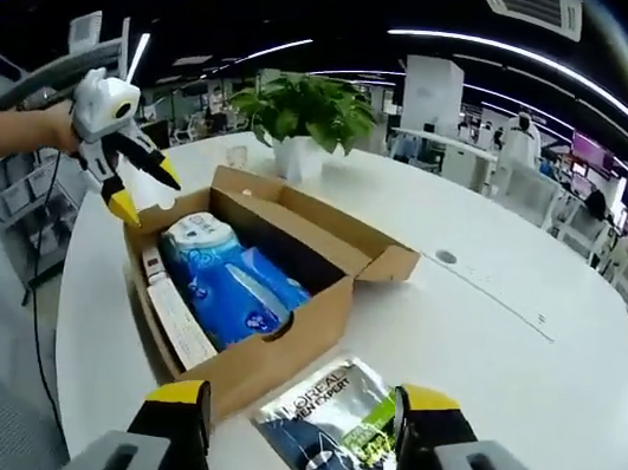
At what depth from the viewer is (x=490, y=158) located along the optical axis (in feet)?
7.652

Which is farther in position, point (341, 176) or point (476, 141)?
point (476, 141)

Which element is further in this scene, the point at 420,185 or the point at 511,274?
the point at 420,185

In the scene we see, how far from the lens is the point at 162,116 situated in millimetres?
4843

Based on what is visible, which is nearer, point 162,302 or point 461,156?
point 162,302

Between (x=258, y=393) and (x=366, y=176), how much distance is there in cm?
70.6

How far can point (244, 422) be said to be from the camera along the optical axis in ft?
0.526

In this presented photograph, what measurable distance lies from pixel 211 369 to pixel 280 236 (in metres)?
0.159

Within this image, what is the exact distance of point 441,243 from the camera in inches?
17.28

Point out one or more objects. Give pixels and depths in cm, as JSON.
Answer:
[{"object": "blue soft pack", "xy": [244, 289], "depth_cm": 22.2}, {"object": "small round port", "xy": [448, 255], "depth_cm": 40.3}, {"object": "white-and-blue wipes pack", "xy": [196, 235], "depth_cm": 29.2}, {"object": "white table", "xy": [480, 319], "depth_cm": 27.3}, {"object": "potted plant", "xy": [304, 106], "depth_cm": 55.9}, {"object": "open cardboard shoe box", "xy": [266, 366], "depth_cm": 16.5}]

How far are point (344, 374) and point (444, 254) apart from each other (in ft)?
0.990

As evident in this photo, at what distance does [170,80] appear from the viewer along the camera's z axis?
185.20 inches

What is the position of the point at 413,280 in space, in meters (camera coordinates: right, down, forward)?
(0.145, 0.063, 0.339)

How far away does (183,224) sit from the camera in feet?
1.043

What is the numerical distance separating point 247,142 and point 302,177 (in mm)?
777

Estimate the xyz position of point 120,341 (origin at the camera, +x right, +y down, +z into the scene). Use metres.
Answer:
(-0.230, 0.118, 0.208)

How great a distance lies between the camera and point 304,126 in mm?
572

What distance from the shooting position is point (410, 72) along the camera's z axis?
13.819 ft
